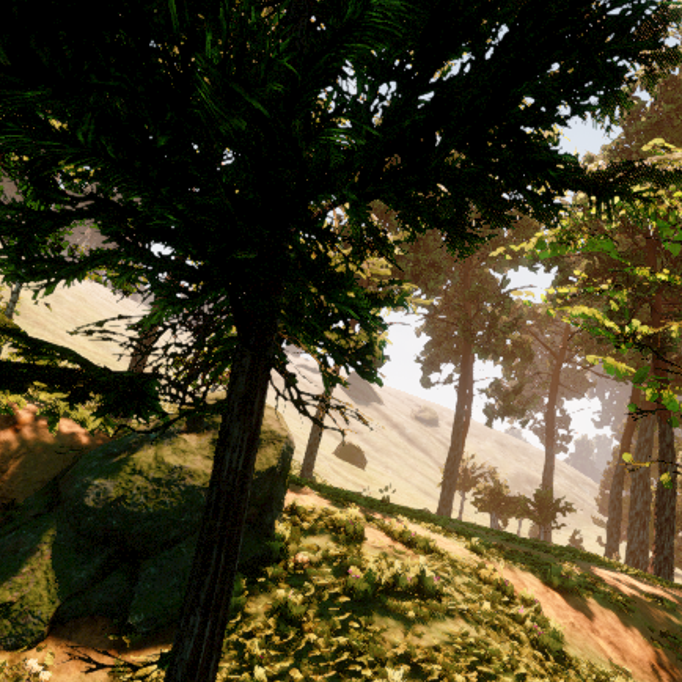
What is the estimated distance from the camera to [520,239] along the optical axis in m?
34.0

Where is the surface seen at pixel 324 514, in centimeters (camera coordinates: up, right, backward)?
(-389, -41, -1089)

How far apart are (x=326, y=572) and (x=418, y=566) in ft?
7.04

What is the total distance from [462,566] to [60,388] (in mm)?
9232

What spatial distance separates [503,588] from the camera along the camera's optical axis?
33.5ft

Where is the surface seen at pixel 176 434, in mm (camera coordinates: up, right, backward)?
(-1926, -3370, -9802)

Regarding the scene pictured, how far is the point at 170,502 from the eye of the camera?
321 inches

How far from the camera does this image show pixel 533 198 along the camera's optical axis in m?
5.32

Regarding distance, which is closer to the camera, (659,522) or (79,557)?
(79,557)

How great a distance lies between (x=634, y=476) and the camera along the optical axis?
29.6 metres

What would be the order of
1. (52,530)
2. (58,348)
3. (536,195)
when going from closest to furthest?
(58,348)
(536,195)
(52,530)

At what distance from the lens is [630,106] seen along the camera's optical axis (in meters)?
4.88

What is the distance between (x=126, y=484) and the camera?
8.34 m

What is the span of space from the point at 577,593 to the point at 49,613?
473 inches

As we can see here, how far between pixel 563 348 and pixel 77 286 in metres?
62.8

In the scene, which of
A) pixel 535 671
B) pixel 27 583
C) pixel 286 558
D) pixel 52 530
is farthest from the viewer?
pixel 286 558

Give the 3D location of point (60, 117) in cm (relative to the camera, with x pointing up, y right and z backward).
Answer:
(126, -161, -283)

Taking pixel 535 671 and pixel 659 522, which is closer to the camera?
pixel 535 671

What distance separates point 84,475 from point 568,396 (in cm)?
7412

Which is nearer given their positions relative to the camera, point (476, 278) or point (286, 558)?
point (286, 558)

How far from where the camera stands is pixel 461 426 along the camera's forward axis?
32.8 meters

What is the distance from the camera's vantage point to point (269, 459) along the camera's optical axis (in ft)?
31.2

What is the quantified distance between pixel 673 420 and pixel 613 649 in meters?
5.42
